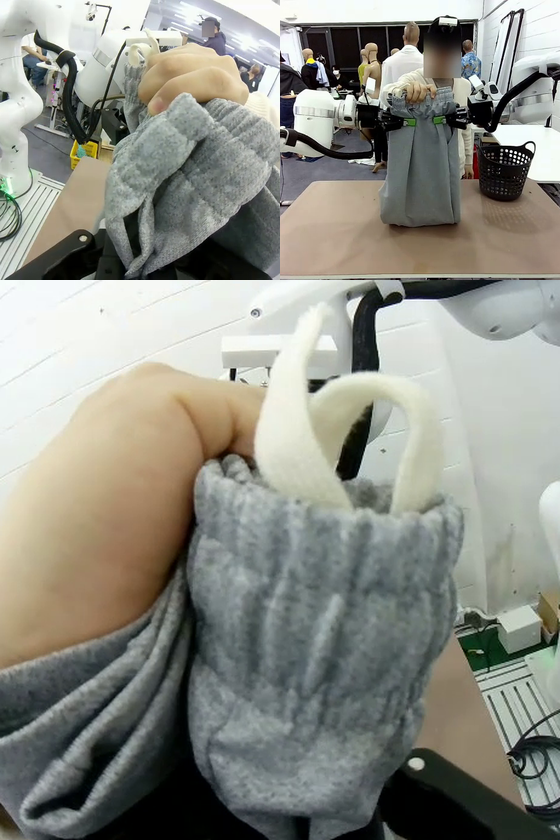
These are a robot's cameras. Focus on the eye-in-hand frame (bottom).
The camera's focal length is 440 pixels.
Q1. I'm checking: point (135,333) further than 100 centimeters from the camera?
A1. Yes

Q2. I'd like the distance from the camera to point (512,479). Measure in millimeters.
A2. I'd say 1637 millimeters.

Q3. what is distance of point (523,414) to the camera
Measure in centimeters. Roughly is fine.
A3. Approximately 152 centimeters.

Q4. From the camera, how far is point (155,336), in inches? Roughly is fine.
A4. Looks like 59 inches.

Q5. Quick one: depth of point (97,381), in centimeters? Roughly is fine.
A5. 156 centimeters or so.

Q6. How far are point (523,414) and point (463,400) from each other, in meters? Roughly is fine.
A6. Best guess: 0.27 meters.

